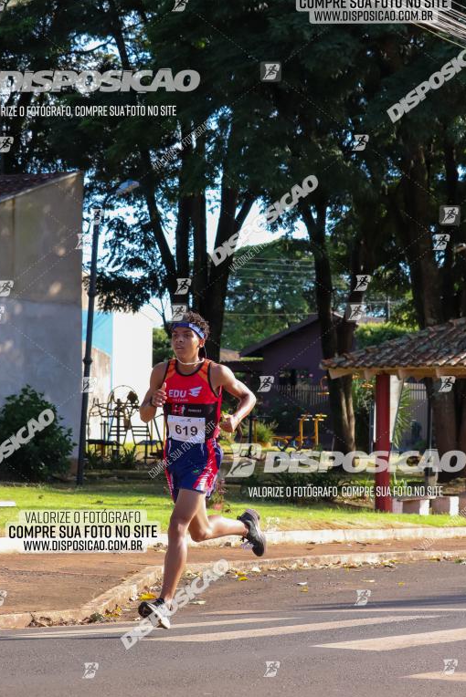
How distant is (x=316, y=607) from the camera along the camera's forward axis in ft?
33.5

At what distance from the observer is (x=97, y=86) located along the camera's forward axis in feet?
93.8

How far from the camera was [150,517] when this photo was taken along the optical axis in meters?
16.6

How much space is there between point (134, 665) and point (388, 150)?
21.3m

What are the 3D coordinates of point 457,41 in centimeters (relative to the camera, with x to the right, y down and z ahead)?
(421, -577, 2259)

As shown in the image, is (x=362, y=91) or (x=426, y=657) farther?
(x=362, y=91)

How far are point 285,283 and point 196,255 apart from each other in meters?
49.6

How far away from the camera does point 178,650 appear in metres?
7.36

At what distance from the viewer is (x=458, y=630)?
8.19 metres

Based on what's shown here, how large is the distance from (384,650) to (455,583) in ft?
17.9

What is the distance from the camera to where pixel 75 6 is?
29.1 meters

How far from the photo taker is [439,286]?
28.6 meters

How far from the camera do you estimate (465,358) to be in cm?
2184

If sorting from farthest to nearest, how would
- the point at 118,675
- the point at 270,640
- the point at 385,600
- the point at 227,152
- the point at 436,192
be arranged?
the point at 436,192 > the point at 227,152 > the point at 385,600 > the point at 270,640 > the point at 118,675

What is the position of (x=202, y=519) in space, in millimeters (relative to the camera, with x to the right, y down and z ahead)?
(-225, 1262, 8866)

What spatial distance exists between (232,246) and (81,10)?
6.78 metres

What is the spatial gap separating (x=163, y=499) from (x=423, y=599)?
10.6 m

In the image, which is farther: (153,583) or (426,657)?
(153,583)

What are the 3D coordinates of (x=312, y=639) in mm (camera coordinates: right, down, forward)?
(514, 1894, 7847)

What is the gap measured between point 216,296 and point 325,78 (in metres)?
6.93

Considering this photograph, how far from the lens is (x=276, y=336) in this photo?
192 ft

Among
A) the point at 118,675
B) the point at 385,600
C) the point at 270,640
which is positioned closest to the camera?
the point at 118,675

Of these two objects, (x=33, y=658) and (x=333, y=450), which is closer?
(x=33, y=658)
